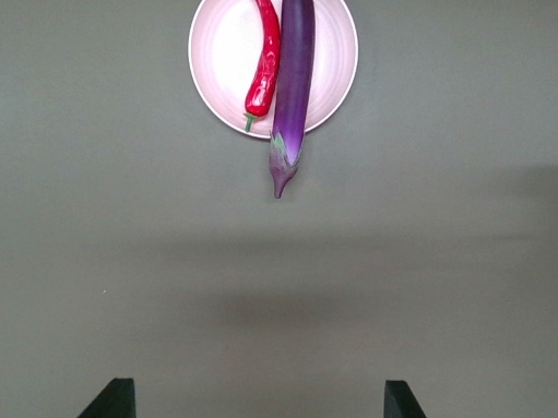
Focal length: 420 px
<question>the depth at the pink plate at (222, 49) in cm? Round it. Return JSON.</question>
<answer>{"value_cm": 52}</answer>
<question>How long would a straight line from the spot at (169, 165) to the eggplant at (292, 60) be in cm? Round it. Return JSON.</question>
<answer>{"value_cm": 20}</answer>
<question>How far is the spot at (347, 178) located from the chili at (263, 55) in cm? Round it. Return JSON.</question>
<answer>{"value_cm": 18}</answer>
